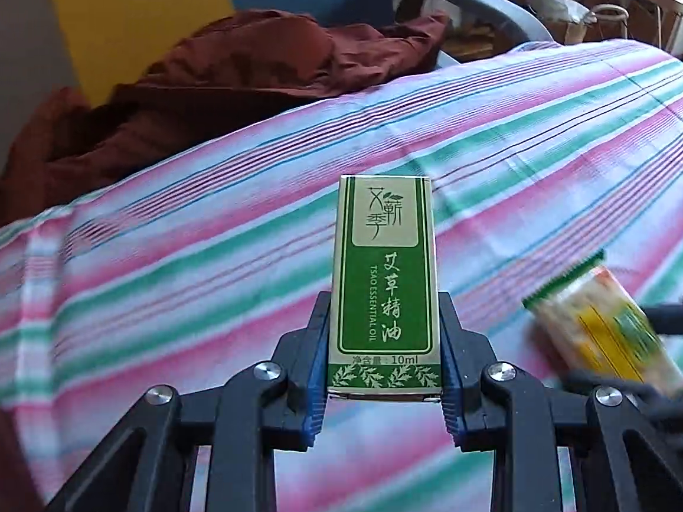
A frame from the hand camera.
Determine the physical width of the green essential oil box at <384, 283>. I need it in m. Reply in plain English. The green essential oil box at <384, 283> is approximately 0.029 m in width.
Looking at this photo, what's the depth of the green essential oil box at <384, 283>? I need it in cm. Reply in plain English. The green essential oil box at <384, 283> is at a depth of 10.0 cm.
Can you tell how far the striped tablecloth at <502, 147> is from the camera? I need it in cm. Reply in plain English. In camera coordinates, the striped tablecloth at <502, 147> has a depth of 27.8 cm.
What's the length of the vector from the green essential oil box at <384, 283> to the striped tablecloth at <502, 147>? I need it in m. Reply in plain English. The Euclidean distance from the green essential oil box at <384, 283> to the striped tablecloth at <502, 147> measures 0.213 m.
